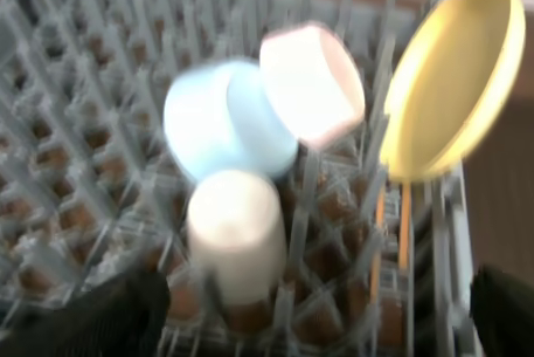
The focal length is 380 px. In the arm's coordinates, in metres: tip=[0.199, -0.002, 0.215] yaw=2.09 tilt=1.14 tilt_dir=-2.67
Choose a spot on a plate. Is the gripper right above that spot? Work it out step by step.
Plate: at (455, 75)
Spot straight below the gripper: below the picture
Offset right in the picture ≈ 0.135 m
Offset up in the picture ≈ 0.229 m
Picture right, in the arm's axes = (cos(yaw), sin(yaw)) = (cos(2.09), sin(2.09)) = (-0.496, 0.868)
Picture up, in the arm's axes = (-sin(yaw), cos(yaw)) = (-0.868, -0.496)
Move = offset right · picture right + offset up · picture up = 0.135 · (-0.496, 0.868) + 0.229 · (-0.868, -0.496) = (-0.266, 0.004) m
New position = tip + move = (0.199, -0.002) + (-0.266, 0.004) = (-0.067, 0.002) m
Distance to move = √((-0.266)² + 0.004²) = 0.266 m
Lined up (within 0.02 m)? 0.266 ≥ 0.02, so no
